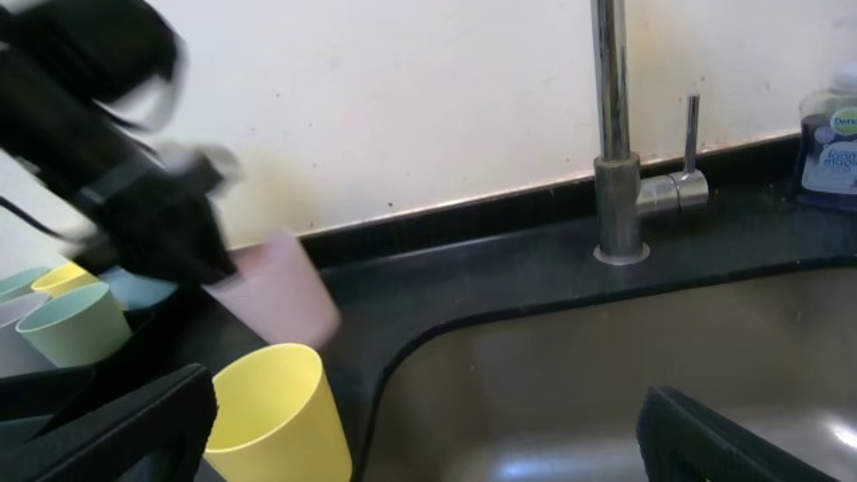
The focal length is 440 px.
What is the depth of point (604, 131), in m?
0.35
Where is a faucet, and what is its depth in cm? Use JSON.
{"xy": [632, 198], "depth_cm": 36.6}
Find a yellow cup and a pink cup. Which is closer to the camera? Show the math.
Yellow cup: at (277, 437), depth ≈ 20.4 cm
Pink cup: at (275, 295), depth ≈ 32.7 cm
Comparison: 20.4 < 32.7
Answer: yellow cup
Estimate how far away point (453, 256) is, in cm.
47.0
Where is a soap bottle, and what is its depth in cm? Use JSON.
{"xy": [825, 169], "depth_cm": 38.4}
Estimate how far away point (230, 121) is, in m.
0.47
